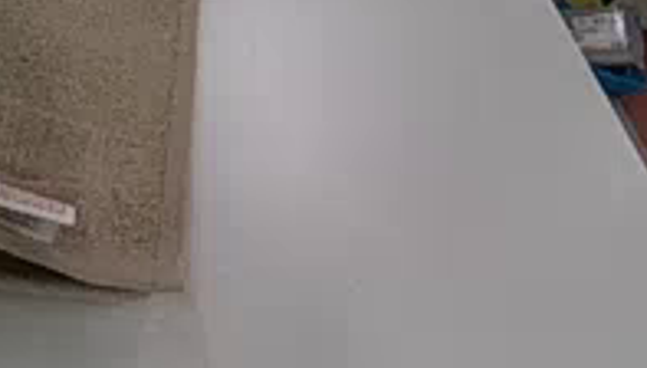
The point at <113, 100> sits 275mm from the camera.
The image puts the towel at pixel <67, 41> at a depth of 277mm.
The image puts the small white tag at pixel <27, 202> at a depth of 228mm.
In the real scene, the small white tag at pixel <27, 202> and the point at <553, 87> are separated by 322mm, point to point.
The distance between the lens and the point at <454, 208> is 343mm.
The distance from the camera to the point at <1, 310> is 215mm.
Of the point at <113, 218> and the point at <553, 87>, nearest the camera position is the point at <113, 218>.
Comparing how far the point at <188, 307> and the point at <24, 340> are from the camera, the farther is the point at <188, 307>.
